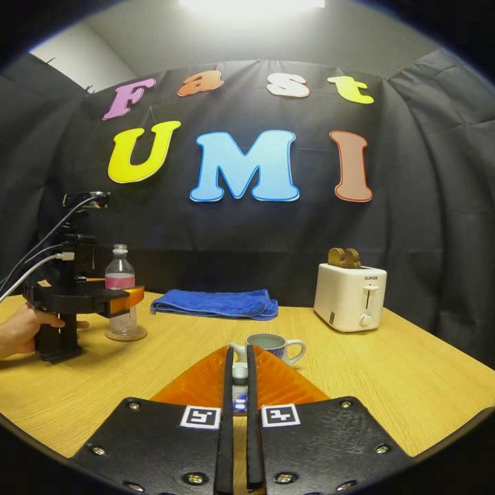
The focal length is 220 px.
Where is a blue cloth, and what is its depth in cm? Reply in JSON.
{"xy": [213, 302], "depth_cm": 62.0}
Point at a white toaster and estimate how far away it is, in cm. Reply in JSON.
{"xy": [350, 295], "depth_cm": 43.3}
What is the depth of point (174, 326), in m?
0.48
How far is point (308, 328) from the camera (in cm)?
49.8
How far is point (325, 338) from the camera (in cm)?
42.8
